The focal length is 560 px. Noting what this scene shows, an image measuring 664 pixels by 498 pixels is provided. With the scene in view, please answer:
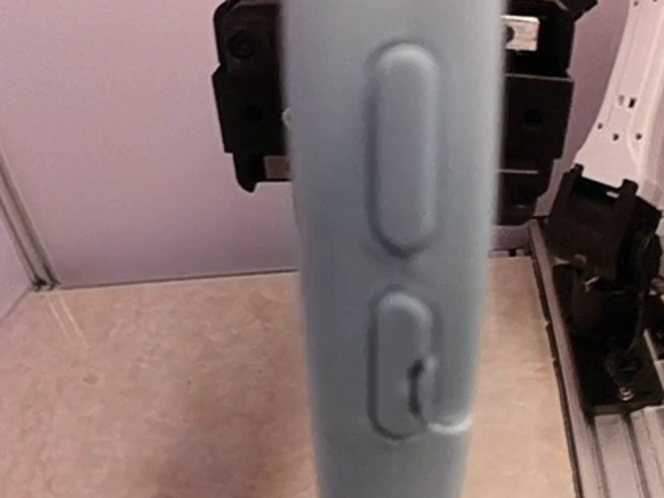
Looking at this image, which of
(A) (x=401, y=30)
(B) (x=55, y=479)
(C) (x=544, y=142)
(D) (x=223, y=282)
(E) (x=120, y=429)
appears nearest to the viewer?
(A) (x=401, y=30)

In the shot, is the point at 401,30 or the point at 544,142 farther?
the point at 544,142

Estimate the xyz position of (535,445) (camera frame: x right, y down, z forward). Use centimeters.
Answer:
(15.1, 14.5, 37.7)

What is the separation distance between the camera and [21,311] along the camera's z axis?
2.334 feet

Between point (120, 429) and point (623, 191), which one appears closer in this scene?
point (623, 191)

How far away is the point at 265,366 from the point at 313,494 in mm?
158

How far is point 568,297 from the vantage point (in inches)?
19.57

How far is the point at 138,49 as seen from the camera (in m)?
0.618

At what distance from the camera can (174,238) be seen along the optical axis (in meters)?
0.756

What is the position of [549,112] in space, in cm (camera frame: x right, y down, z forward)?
(6.0, -3.9, 14.4)

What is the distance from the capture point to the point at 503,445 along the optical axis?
38.5 centimetres

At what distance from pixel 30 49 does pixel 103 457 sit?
52.4 centimetres

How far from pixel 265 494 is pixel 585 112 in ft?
1.667

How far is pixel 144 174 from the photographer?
709 millimetres

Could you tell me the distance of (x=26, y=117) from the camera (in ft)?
2.269

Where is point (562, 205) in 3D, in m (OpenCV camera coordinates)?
(0.174, -0.035, 0.397)

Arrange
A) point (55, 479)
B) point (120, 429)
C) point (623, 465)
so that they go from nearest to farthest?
point (623, 465) < point (55, 479) < point (120, 429)

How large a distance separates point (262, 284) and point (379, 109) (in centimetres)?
61.4

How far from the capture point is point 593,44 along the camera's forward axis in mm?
527

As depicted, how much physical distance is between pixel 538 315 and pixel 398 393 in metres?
0.497

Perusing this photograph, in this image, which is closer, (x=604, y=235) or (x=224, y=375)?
(x=604, y=235)

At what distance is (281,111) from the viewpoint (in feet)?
0.499

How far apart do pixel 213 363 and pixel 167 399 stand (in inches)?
2.35
